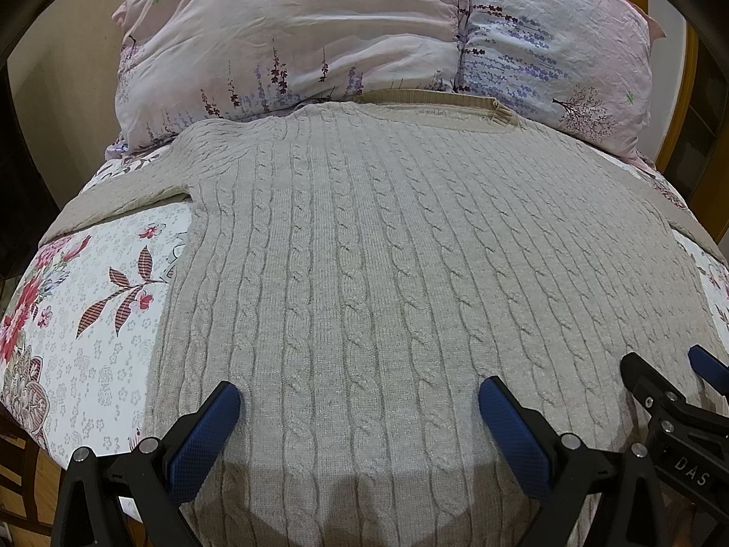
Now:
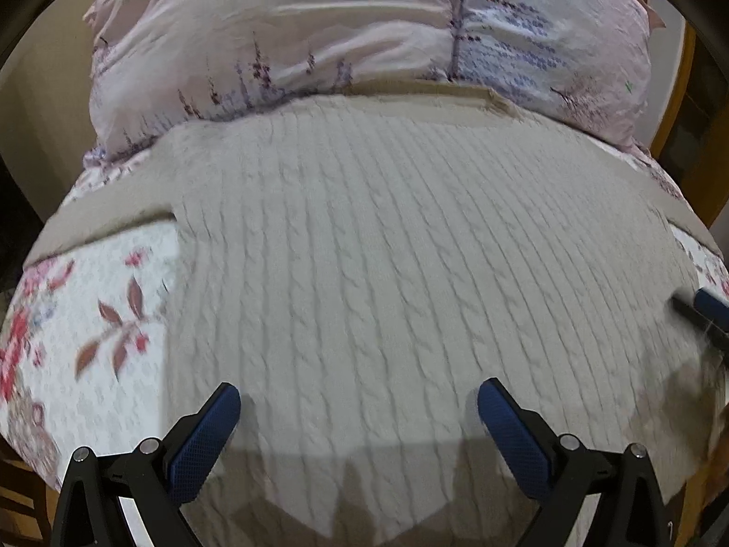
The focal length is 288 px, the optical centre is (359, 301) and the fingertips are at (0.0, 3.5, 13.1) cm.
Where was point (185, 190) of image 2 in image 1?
[202, 175]
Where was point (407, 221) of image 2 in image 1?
[409, 218]
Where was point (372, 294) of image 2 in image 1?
[369, 287]
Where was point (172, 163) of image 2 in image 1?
[191, 154]
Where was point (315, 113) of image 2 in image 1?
[326, 116]
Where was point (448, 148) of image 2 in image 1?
[451, 152]
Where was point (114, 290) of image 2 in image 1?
[126, 258]
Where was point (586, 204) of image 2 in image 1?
[588, 209]
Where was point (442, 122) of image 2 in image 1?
[446, 128]
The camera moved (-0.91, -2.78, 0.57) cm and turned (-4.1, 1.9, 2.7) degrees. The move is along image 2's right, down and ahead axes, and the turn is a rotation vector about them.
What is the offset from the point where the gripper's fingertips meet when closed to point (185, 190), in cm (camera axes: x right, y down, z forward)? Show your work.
Match in image 1: (202, 175)
Lens distortion: too large to triangulate
Depth by eye ≈ 18.6 cm
Right of the camera ≈ -13.8 cm
Down from the camera ≈ -8.8 cm
Offset = (right, down, depth) - fingertips = (-13.8, -8.8, 18.6) - (0.0, 3.5, 13.1) = (-13.8, -12.3, 5.5) cm
Between the fingers? no
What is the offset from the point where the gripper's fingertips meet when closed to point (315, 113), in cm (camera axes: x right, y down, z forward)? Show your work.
Match in image 1: (326, 116)
Lens distortion: large, but it has little effect on this depth
Without the rotation = (326, 116) rotated by (4.1, -1.9, -2.7) degrees = (305, 87)
Disparity in y = 87 - 113 = -26 px
Pixels from centre = 87 - 301 = -214 px
Depth = (focal length * move down - pixels from centre * move ahead) / disparity = (288 * (-2.78) - (-214) * 0.57) / (-26) = (-800.64 - (-121.98)) / (-26) = -678.66 / (-26) = 26.1 cm
Right of the camera ≈ -4.8 cm
Down from the camera ≈ -20.3 cm
Offset = (right, down, depth) - fingertips = (-4.8, -20.3, 26.1) - (0.0, 3.5, 13.1) = (-4.8, -23.8, 13.0) cm
Between the fingers? no
